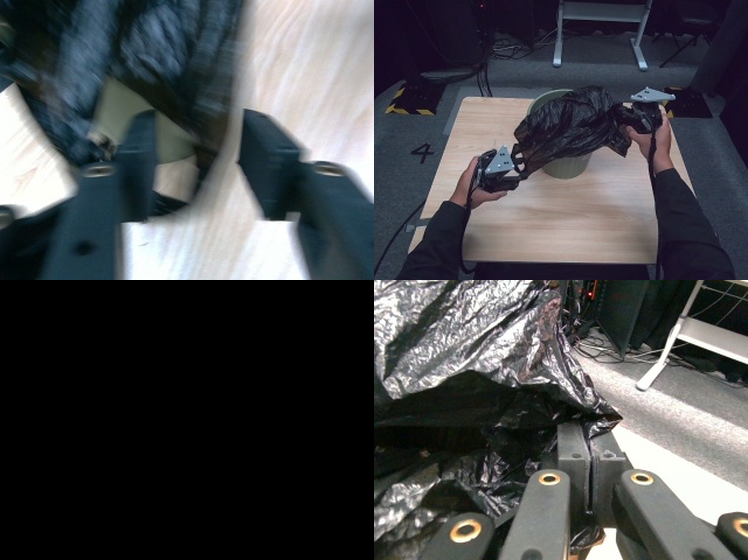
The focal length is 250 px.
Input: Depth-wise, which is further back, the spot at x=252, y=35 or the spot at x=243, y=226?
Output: The spot at x=252, y=35.
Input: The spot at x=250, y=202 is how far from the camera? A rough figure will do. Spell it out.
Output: Twenty-two centimetres.
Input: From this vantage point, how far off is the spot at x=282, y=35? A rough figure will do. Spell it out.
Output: Thirty-five centimetres.
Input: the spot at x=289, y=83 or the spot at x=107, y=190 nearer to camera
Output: The spot at x=107, y=190.
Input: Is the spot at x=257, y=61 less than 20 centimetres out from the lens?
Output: Nope.
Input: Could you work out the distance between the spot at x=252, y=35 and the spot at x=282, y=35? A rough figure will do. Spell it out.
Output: Four centimetres.
